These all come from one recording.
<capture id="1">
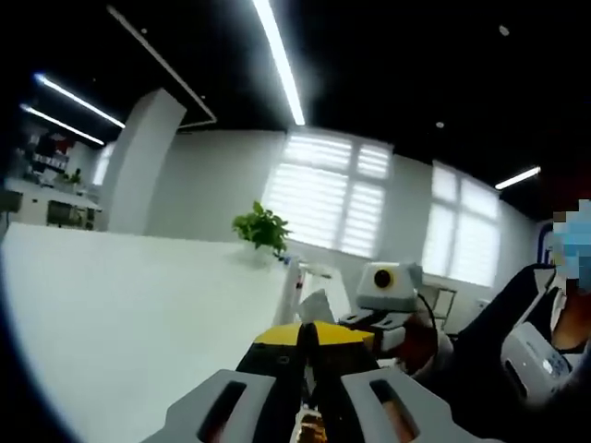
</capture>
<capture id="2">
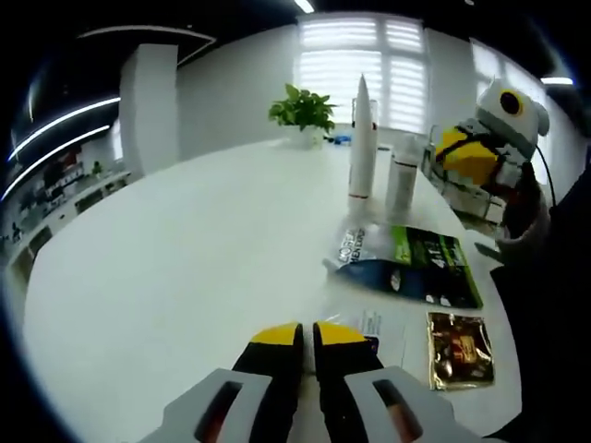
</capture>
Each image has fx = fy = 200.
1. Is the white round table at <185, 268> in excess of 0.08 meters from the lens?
yes
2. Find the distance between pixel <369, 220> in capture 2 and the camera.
I'd estimate 0.25 meters.
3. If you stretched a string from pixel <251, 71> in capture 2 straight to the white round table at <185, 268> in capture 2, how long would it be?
Around 3.00 meters, point to point.
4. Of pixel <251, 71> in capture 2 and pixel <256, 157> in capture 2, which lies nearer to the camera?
pixel <256, 157> in capture 2
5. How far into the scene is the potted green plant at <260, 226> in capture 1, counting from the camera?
Close to 1.14 meters.
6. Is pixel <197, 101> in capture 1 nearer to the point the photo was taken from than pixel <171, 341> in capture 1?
no
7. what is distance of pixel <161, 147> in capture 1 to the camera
Its depth is about 2.07 meters.
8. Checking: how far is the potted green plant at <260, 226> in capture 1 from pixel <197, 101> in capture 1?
Around 2.49 meters, point to point.
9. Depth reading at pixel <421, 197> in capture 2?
Maybe 0.34 meters.
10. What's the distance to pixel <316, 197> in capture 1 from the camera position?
That's 2.64 meters.
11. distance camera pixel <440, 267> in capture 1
Pixel <440, 267> in capture 1 sits about 2.28 meters away.
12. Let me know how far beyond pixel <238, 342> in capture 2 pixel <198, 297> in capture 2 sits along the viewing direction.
Around 0.03 meters deeper.
